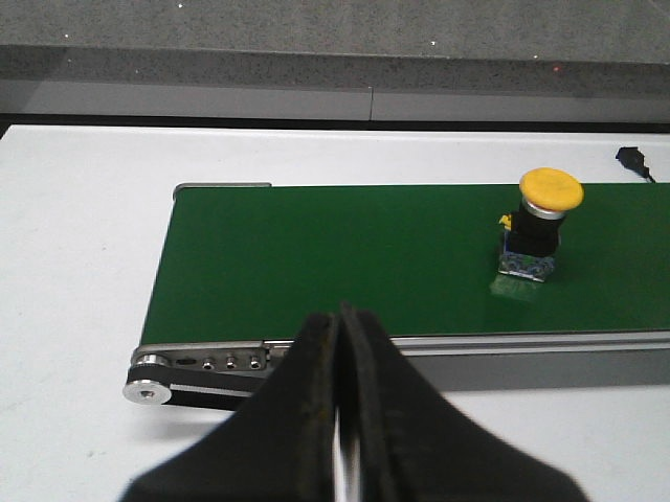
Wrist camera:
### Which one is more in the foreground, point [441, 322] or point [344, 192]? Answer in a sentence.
Of point [344, 192] and point [441, 322], the one nearer the lens is point [441, 322].

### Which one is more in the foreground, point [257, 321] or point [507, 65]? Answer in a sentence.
Of point [507, 65] and point [257, 321], the one nearer the lens is point [257, 321].

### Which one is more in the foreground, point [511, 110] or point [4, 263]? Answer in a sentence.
Of point [4, 263] and point [511, 110], the one nearer the lens is point [4, 263].

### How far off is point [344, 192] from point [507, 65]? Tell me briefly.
Straight-line distance, point [507, 65] to point [344, 192]: 26 cm.

